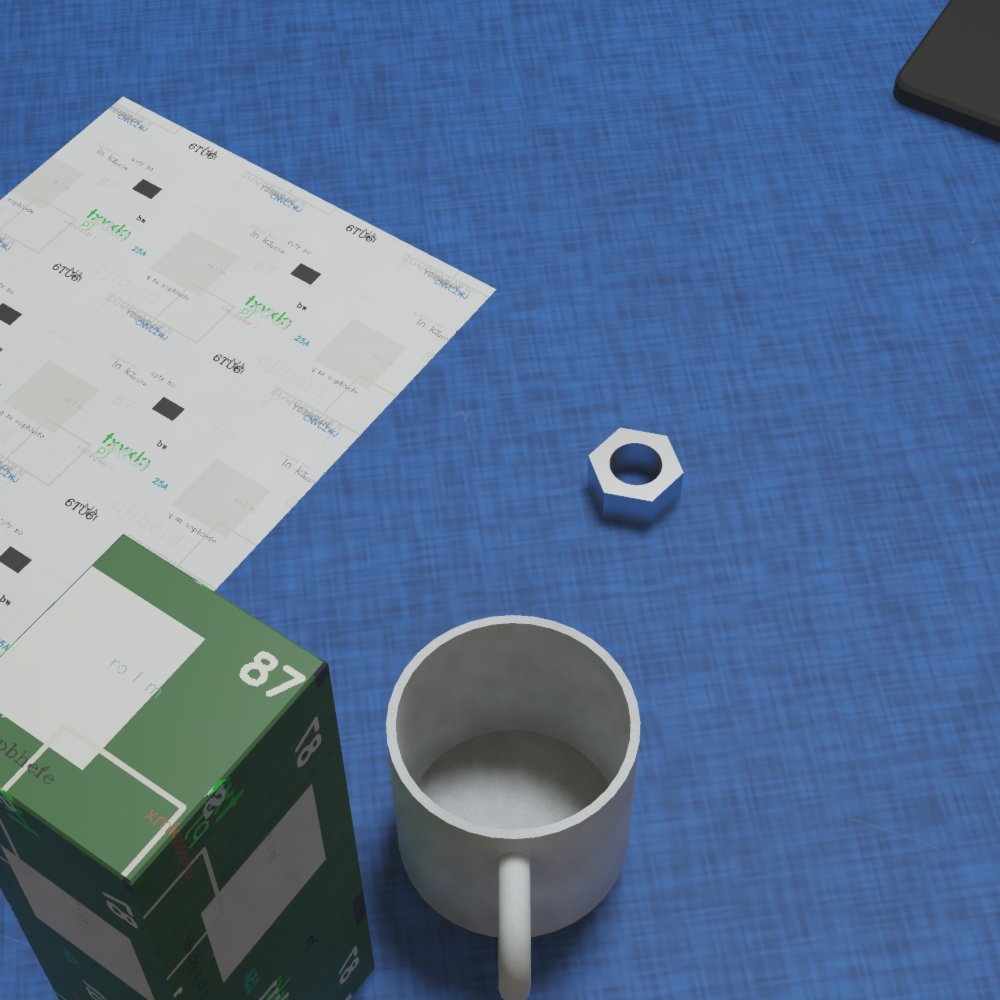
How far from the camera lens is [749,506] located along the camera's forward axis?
734 millimetres

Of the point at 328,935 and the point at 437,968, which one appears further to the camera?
the point at 437,968

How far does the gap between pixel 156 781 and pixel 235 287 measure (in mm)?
389

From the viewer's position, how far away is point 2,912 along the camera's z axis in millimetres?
637

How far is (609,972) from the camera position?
0.623m

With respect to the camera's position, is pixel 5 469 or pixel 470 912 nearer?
pixel 470 912

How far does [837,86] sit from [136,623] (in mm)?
520

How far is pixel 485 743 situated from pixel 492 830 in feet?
0.324

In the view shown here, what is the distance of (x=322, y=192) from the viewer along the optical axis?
32.88 inches

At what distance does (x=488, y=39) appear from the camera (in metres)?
0.894

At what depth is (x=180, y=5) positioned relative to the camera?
909mm

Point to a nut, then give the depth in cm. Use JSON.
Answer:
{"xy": [637, 457], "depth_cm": 73.8}

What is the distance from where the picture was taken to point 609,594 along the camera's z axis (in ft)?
2.331

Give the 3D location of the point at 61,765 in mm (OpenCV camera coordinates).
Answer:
(-104, 63, 449)

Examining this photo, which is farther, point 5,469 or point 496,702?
point 5,469

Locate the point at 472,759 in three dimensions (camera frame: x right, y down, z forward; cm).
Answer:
(-1.0, 9.1, 66.5)

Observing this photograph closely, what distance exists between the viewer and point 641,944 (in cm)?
62.9

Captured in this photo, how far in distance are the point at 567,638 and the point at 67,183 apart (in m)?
0.362
